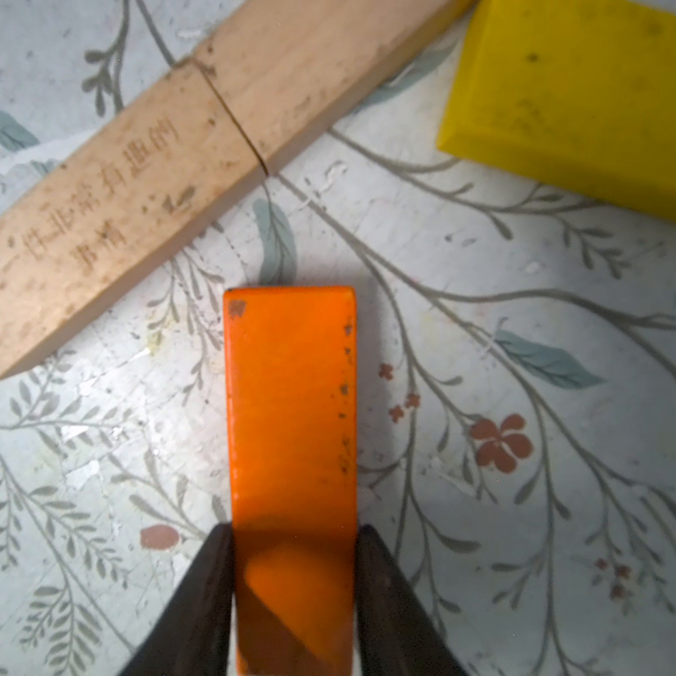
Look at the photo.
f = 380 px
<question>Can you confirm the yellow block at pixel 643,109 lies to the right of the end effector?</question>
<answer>yes</answer>
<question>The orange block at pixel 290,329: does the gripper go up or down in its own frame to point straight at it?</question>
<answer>It's up.</answer>
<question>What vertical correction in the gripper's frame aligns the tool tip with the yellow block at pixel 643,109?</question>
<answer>Go 9.1 centimeters up.</answer>
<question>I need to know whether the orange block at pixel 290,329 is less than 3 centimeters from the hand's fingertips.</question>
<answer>no</answer>
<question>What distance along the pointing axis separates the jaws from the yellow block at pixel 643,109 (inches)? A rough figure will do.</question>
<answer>Something like 1 inch.</answer>
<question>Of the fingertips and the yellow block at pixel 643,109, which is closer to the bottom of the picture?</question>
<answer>The fingertips are nearer the bottom of the picture than the yellow block at pixel 643,109.</answer>
